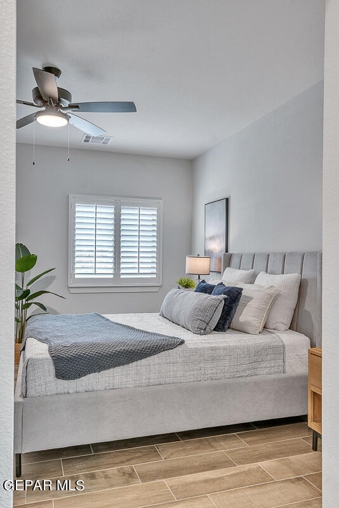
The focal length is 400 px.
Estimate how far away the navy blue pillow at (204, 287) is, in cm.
392.7
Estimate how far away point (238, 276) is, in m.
4.059
